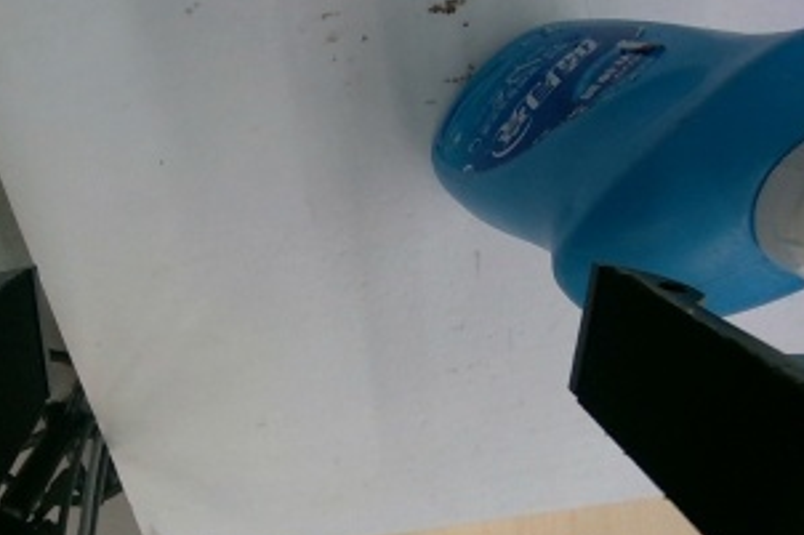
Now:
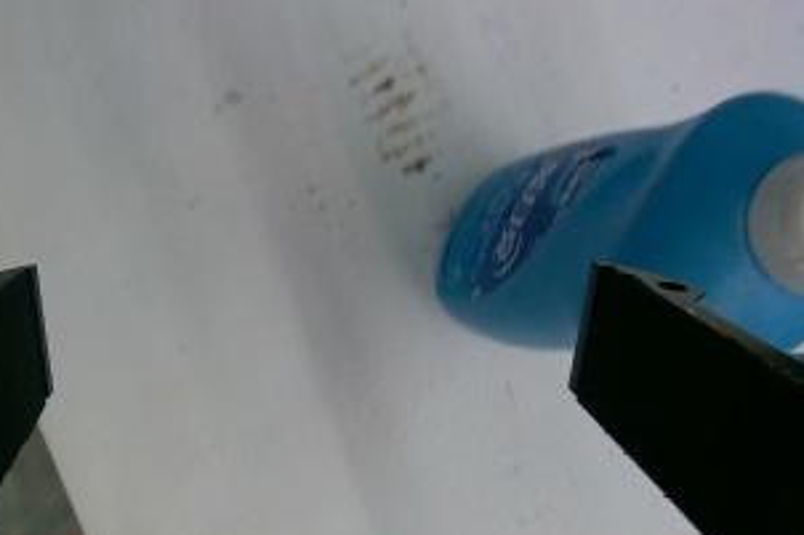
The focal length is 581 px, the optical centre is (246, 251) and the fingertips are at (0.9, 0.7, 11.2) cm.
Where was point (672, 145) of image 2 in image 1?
[728, 68]
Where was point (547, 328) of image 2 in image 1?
[526, 221]
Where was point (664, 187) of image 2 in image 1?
[699, 118]
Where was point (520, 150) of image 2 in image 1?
[566, 10]
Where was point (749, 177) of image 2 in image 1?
[789, 136]
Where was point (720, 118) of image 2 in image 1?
[794, 50]
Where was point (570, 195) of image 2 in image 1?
[597, 90]
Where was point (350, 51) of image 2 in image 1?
out of view
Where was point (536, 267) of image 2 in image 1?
[536, 161]
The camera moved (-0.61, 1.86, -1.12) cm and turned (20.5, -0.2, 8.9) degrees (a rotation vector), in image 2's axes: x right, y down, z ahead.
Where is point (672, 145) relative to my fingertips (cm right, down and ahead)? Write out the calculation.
Match in image 1: (728, 68)
Lens distortion: small
With the camera's turn undone = (728, 68) rotated by (-20.5, 0.2, -8.9) degrees = (683, 213)
Parallax in y = 213 - 145 = 68 px
Pixels from centre = 213 - 251 = -38 px
Depth = (focal length · move down - pixels from centre · move ahead) / parallax = (581 · 1.86 - (-38) · (-1.12)) / 68 = (1080.66 - 42.56) / 68 = 1038.1 / 68 = 15.3 cm
Right of the camera = (x - centre x) · depth / focal length = (672 - 246) · 15.3 / 581 = 11.2 cm
Down from the camera = (y - centre y) · depth / focal length = (145 - 251) · 15.3 / 581 = -2.8 cm
From the fingertips = (right, down, depth) - fingertips = (11.2, -2.8, 15.3) - (0.9, 0.7, 11.2) = (10.3, -3.5, 4.1) cm
Between the fingers? no
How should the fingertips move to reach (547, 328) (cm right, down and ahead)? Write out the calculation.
Match in image 1: (526, 221)
Lens distortion: small
With the camera's turn undone = (526, 221) rotated by (-20.5, 0.2, -8.9) degrees = (546, 388)
Parallax in y = 388 - 328 = 60 px
Pixels from centre = 388 - 251 = 137 px
Depth = (focal length · move down - pixels from centre · move ahead) / parallax = (581 · 1.86 - 137 · (-1.12)) / 60 = (1080.66 - (-153.44)) / 60 = 1234.1 / 60 = 20.6 cm
Right of the camera = (x - centre x) · depth / focal length = (547 - 246) · 20.6 / 581 = 10.7 cm
Down from the camera = (y - centre y) · depth / focal length = (328 - 251) · 20.6 / 581 = 2.7 cm
From the fingertips = (right, down, depth) - fingertips = (10.7, 2.7, 20.6) - (0.9, 0.7, 11.2) = (9.8, 2.0, 9.4) cm
Between the fingers? no
